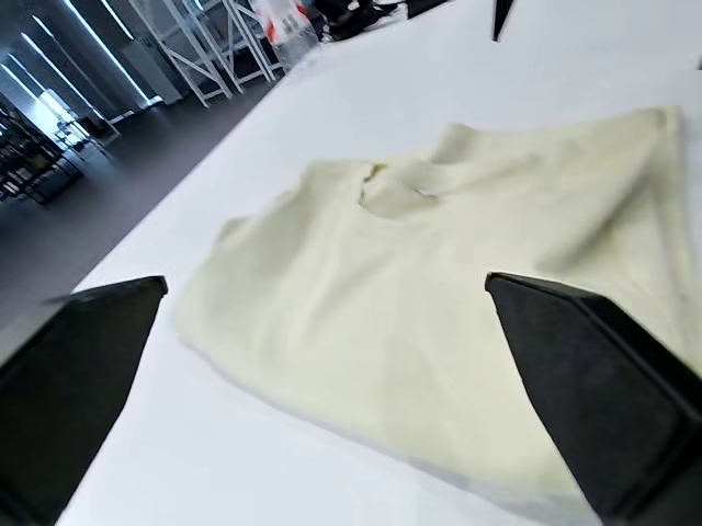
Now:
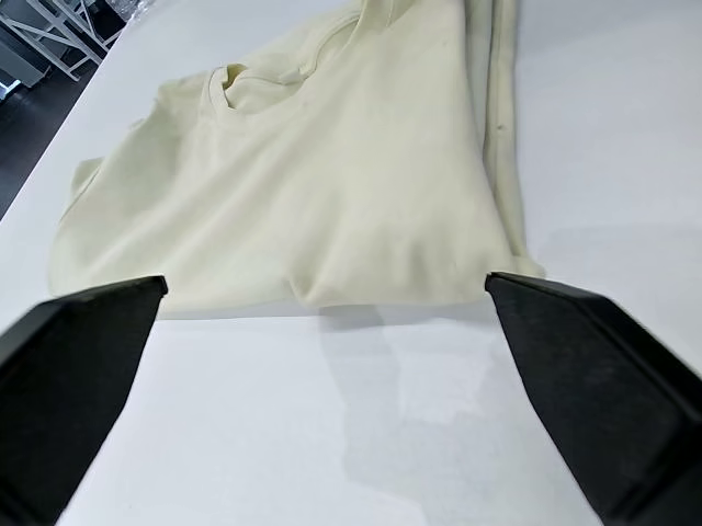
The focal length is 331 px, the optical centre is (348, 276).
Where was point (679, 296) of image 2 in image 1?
out of view
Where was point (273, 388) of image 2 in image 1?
[402, 434]
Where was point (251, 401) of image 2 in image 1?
[377, 441]
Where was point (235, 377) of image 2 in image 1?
[361, 412]
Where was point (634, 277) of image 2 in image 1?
out of view
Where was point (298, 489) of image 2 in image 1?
out of view
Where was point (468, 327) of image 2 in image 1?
hidden
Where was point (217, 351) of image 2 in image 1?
[344, 381]
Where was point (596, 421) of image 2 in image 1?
on the gripper
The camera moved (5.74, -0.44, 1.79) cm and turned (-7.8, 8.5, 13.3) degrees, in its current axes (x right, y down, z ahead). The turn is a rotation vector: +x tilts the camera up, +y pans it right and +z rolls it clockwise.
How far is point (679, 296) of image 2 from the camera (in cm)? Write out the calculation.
In image 1: out of view, so can't triangulate
Estimated depth ≈ 11.8 cm
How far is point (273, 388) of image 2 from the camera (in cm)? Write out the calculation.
In image 1: (402, 434)
Lens distortion: small
Without the rotation = (402, 434) rotated by (7.8, -8.5, -13.3) degrees = (379, 370)
Disparity in x = 379 − 273 = 106 px
Pixels from centre = 379 − 348 = 31 px
Depth = (focal length × move right − pixels from centre × move ahead) / disparity = (331 × 5.74 − 31 × 1.79) / 106 = (1899.94 − 55.49) / 106 = 1844.45 / 106 = 17.4 cm
